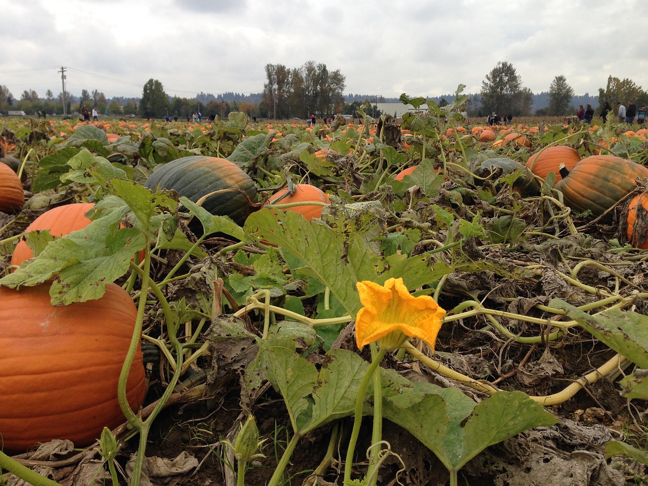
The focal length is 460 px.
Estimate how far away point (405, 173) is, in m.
3.551
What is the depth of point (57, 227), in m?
2.186
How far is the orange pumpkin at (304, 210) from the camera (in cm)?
279.1
